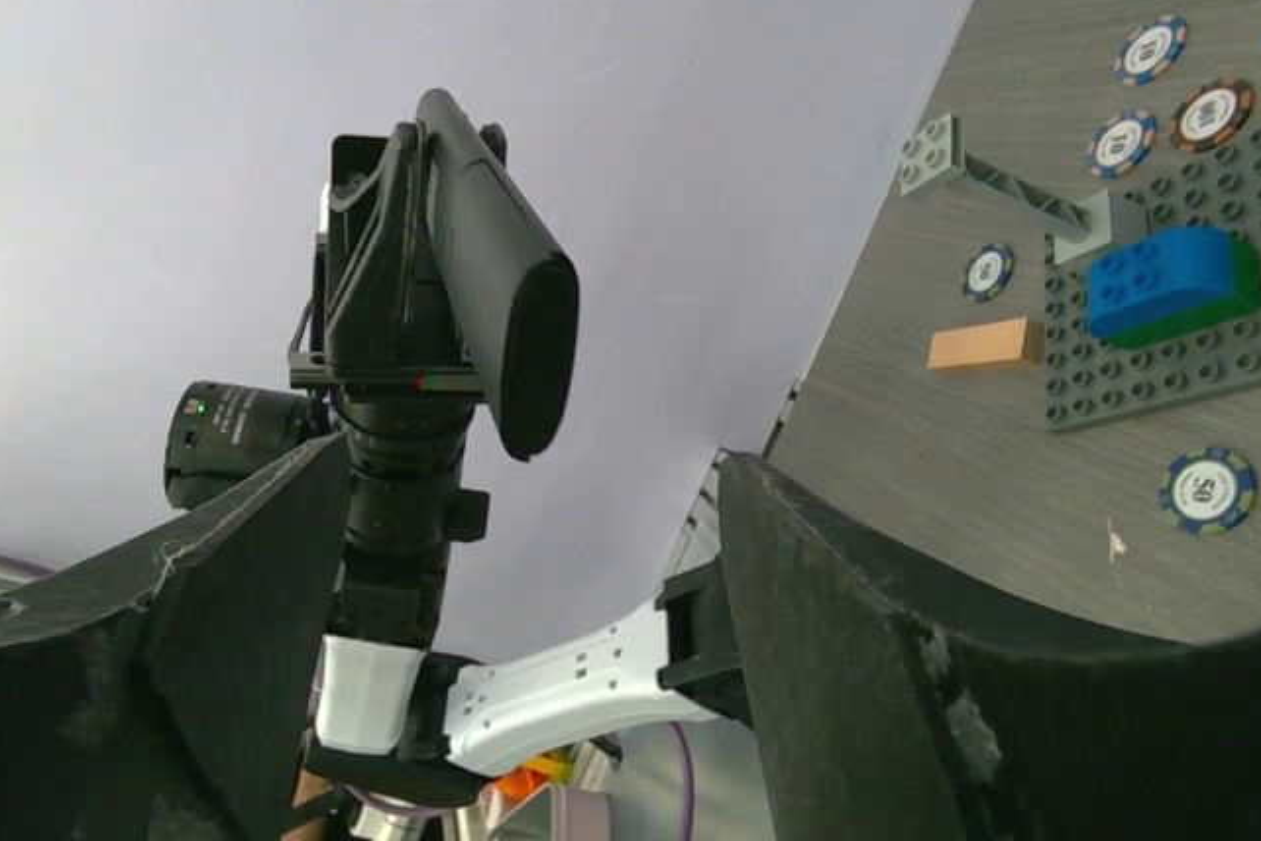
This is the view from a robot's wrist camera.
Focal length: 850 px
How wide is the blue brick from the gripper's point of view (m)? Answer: 0.037 metres
